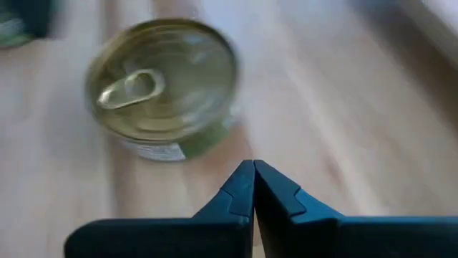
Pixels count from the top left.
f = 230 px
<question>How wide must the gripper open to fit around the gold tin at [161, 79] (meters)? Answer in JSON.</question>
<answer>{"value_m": 0.09}</answer>
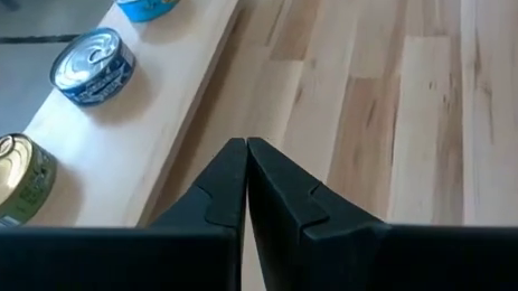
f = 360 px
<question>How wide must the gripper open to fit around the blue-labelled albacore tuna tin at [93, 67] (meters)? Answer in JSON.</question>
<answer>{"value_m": 0.08}</answer>
